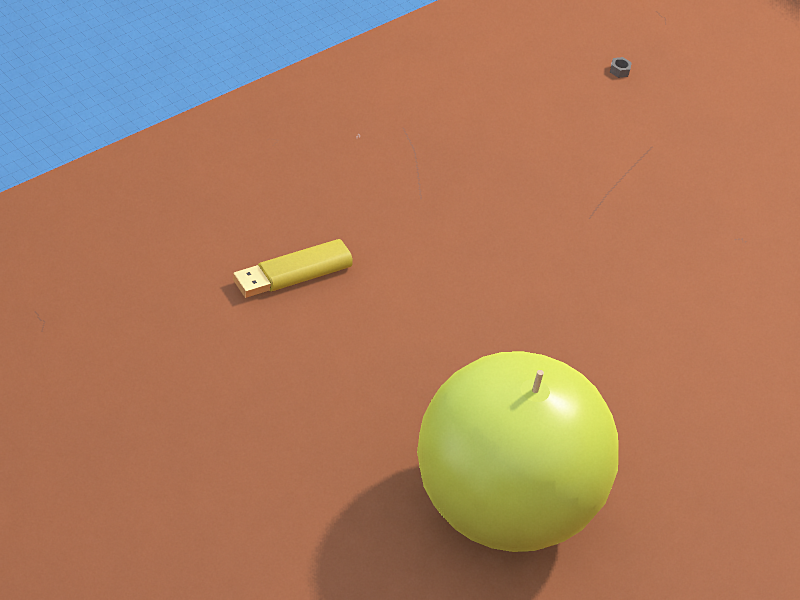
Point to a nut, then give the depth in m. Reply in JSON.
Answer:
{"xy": [620, 67], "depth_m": 0.952}

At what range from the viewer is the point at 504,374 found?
2.306ft

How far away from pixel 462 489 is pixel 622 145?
273mm

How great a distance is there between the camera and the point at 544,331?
32.18 inches

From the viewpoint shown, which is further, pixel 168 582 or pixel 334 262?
pixel 334 262

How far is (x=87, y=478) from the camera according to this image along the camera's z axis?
0.730m

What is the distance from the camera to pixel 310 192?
85.8 centimetres

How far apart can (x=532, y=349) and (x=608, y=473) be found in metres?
0.116

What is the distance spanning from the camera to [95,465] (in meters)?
0.735

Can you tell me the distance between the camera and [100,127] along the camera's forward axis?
78.50 inches

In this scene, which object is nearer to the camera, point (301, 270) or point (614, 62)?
point (301, 270)

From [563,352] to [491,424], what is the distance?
12.8cm

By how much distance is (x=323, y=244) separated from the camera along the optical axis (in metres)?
0.824

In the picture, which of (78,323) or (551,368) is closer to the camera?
(551,368)

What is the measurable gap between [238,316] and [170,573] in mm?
135

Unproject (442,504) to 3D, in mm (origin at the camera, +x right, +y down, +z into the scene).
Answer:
(16, 76, 706)

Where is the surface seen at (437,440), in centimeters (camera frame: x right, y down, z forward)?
(1.4, 5.2, 70.1)

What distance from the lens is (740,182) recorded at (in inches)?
35.56
